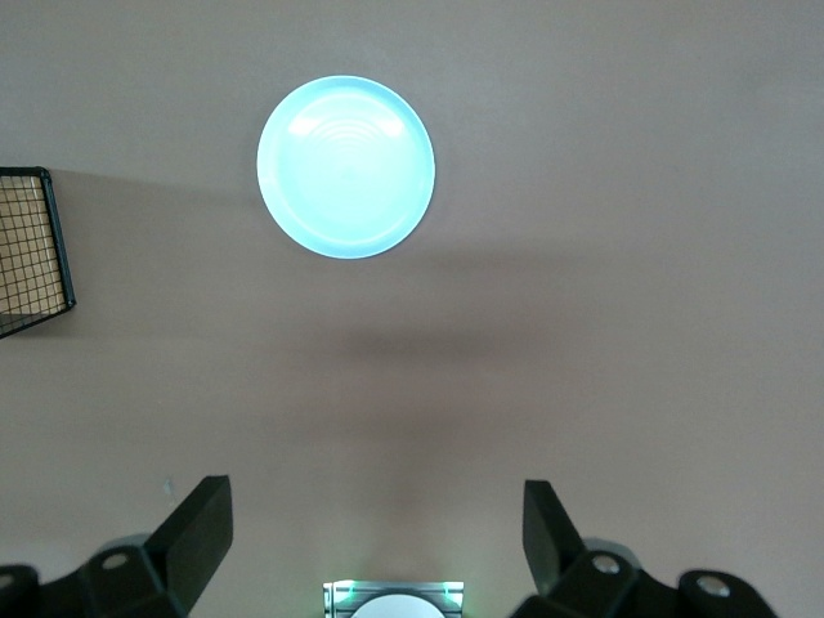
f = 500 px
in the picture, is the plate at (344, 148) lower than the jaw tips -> no
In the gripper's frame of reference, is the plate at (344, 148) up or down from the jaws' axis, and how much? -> up 7.4 in
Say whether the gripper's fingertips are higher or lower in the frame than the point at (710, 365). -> lower
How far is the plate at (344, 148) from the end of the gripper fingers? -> 17.3 in
